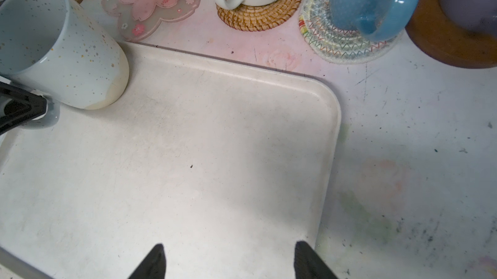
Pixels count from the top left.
1. Tell me how far into the scene the pink flower coaster seen at (144,5) sits, measured from the camera.
Approx. 297 mm.
2. how far do the fingers have to go forward to get to the cream-white speckled cup seen at (54,46)
Approx. 126 mm.
3. how much sideways and how much vertical for the gripper to target the cream-white speckled cup seen at (54,46)
Left 148 mm, up 70 mm.
4. Hey, is the hand aimed at the tray seen at (183,165) to within about 46 mm? (yes/no)
No.
